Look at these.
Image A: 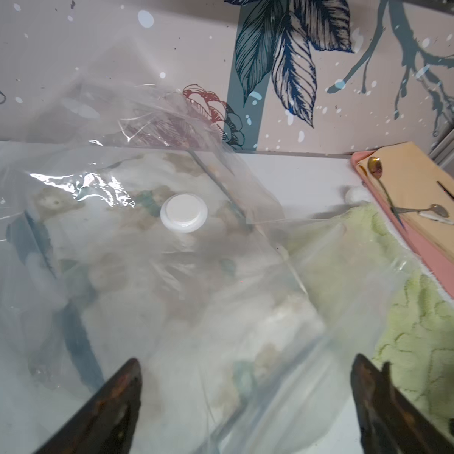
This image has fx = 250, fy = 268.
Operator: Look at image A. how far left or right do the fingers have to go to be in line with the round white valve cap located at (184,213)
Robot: 7.5 centimetres to the left, roughly.
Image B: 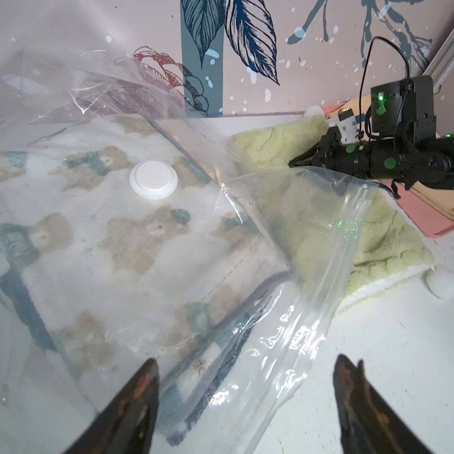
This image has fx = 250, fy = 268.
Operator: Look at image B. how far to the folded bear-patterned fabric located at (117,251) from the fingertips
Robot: Distance is 19.8 centimetres.
